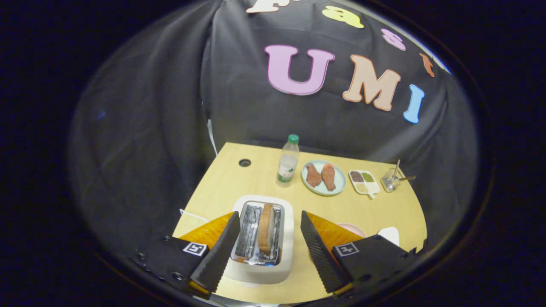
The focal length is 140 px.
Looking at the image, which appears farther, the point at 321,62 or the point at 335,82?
the point at 335,82

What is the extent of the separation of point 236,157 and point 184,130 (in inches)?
12.47

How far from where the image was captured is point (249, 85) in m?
0.613

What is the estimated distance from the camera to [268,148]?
768 mm

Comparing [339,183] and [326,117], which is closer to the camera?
[339,183]

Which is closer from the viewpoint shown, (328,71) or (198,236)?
(198,236)

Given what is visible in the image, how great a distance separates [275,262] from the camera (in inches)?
6.73

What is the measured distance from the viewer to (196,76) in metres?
0.482

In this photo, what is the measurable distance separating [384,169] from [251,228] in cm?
89.6

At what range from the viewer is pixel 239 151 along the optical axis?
0.713 meters

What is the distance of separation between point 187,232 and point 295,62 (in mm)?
908

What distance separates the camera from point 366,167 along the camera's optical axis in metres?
0.708

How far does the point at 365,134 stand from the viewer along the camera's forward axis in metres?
0.727

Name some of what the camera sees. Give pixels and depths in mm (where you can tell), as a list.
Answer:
- water bottle (288, 161)
- small divided dish (363, 182): 576 mm
- table (221, 179): 528 mm
- pale plate (339, 181): 578 mm
- pink plate (357, 230): 367 mm
- glass (390, 181)

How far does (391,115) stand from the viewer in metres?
0.608

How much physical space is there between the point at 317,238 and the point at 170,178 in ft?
2.459

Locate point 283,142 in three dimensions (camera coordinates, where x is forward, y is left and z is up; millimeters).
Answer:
(833, -40, 116)

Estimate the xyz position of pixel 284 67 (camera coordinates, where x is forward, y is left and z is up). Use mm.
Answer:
(539, -41, 514)
